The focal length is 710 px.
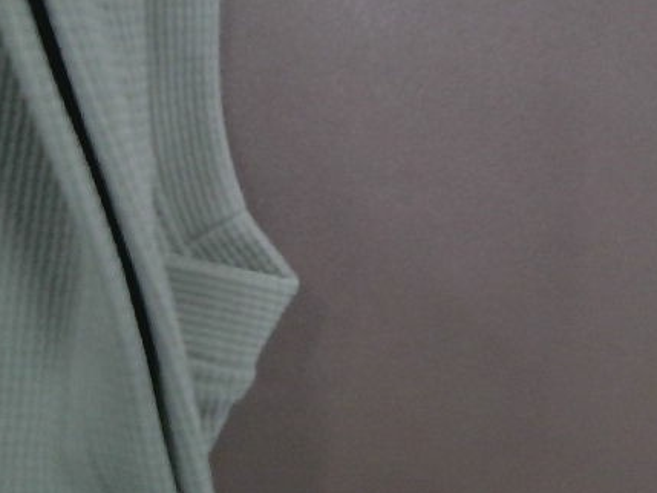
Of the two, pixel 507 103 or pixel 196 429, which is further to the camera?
pixel 507 103

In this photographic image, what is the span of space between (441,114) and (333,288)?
46mm

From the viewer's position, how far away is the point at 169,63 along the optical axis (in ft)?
0.459

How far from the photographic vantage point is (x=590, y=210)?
0.171 metres

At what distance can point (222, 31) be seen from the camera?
146 mm

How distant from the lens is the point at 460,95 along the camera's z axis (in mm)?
160

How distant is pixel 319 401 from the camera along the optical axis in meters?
0.156

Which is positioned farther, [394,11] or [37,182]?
[394,11]

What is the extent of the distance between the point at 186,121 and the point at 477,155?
2.60 inches

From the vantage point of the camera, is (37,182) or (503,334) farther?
(503,334)

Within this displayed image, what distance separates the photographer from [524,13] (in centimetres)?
16.3

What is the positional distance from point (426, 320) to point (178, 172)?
0.064 m

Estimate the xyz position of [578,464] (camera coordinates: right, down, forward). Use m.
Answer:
(0.061, 0.053, 0.173)

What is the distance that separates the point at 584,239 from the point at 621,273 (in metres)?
0.013

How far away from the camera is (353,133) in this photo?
0.506 feet

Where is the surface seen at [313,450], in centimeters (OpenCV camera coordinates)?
(-0.3, 4.5, 15.6)

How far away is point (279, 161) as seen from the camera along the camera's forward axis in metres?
0.150

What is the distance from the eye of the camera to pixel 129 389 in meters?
0.129

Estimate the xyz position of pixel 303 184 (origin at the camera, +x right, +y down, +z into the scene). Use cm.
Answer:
(-0.5, -1.3, 15.2)

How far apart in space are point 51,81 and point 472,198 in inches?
3.63

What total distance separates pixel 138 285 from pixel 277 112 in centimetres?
4.8
